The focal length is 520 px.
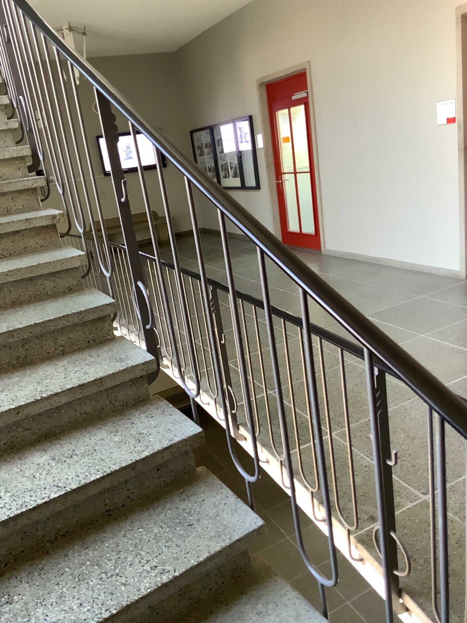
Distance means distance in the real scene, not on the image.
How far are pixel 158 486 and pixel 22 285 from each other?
3.43ft

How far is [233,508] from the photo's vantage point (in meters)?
1.46

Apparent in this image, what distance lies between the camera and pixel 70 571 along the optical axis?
1.31 meters

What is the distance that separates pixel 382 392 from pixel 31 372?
120 centimetres

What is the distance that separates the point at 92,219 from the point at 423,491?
155 centimetres

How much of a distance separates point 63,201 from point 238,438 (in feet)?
5.49

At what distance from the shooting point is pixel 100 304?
1.99 metres

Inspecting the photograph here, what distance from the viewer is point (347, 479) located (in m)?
2.00

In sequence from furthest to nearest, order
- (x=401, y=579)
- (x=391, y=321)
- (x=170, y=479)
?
(x=391, y=321) → (x=401, y=579) → (x=170, y=479)

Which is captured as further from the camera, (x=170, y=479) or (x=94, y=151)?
(x=94, y=151)

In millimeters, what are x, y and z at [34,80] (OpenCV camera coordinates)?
(-873, -987, 2270)

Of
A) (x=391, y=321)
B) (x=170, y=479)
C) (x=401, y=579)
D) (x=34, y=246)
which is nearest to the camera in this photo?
(x=170, y=479)

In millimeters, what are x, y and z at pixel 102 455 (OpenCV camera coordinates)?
(-388, 448, 1538)

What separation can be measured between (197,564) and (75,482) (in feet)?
1.32

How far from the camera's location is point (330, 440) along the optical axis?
6.68 ft

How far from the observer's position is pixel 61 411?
1679mm

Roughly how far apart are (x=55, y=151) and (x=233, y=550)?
72.8 inches

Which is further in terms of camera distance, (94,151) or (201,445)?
(94,151)

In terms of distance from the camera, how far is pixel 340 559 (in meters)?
2.30

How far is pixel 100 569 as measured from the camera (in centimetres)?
131

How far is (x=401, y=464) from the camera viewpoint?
1.65 metres

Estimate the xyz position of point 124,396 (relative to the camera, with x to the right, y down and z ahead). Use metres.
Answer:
(-0.38, 0.32, 1.79)

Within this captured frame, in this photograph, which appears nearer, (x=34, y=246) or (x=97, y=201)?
(x=97, y=201)
